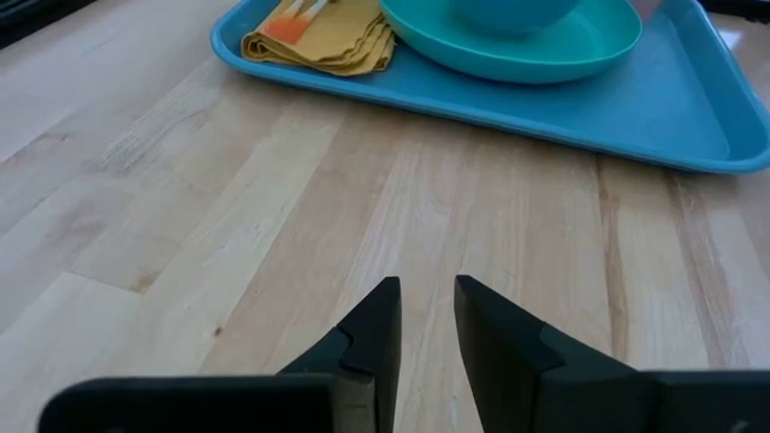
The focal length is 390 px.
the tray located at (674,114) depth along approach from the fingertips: 9.4 in
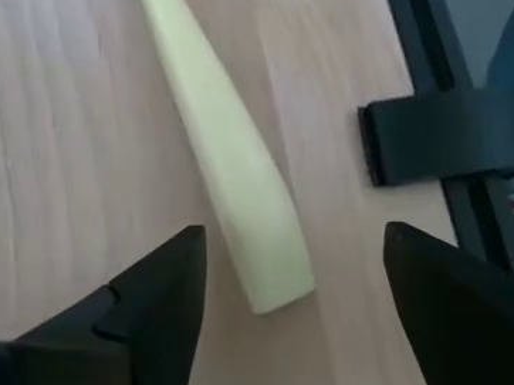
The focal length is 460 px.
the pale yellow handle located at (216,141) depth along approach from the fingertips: 1.0 in
